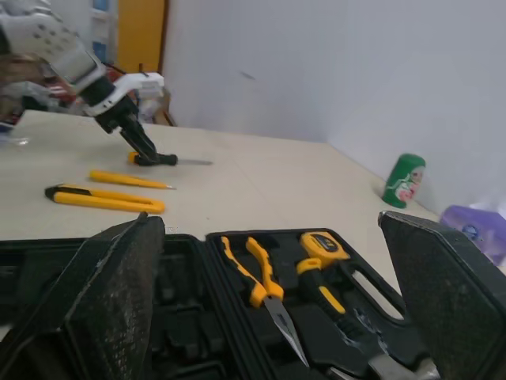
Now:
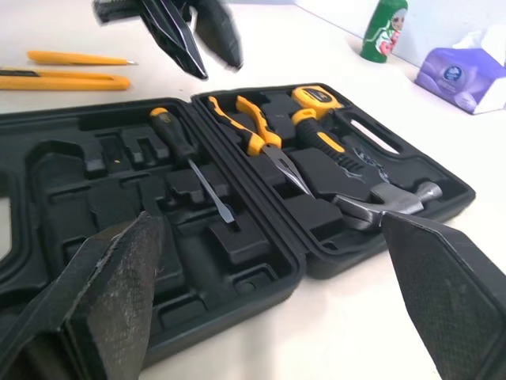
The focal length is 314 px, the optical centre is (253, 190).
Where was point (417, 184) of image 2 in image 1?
[418, 360]
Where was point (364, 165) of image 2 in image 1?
[364, 330]
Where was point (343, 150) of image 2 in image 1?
[343, 310]
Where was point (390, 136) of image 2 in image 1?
[392, 296]
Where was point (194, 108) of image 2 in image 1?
[206, 248]
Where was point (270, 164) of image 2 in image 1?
[269, 320]
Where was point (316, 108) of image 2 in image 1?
[322, 257]
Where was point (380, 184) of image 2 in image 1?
[379, 357]
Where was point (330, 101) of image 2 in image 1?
[336, 251]
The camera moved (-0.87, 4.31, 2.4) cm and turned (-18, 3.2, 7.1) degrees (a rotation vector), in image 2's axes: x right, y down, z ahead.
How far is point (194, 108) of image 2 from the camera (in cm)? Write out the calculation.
Match in image 1: (206, 248)
Lens distortion: small
Corrected for the turn = (206, 248) rotated by (18, -3.2, -7.1) degrees = (190, 155)
Disparity in y = 155 − 108 = 47 px
Pixels from centre = 155 − 190 = -35 px
Depth = (focal length × move down − pixels from centre × move ahead) / disparity = (314 × 4.31 − (-35) × 2.4) / 47 = (1353.34 − (-84)) / 47 = 1437.34 / 47 = 30.6 cm
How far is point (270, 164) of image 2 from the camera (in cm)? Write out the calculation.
Match in image 1: (269, 320)
Lens distortion: small
Corrected for the turn = (269, 320) rotated by (18, -3.2, -7.1) degrees = (260, 213)
Disparity in y = 213 − 164 = 49 px
Pixels from centre = 213 − 190 = 23 px
Depth = (focal length × move down − pixels from centre × move ahead) / disparity = (314 × 4.31 − 23 × 2.4) / 49 = (1353.34 − 55.2) / 49 = 1298.14 / 49 = 26.5 cm
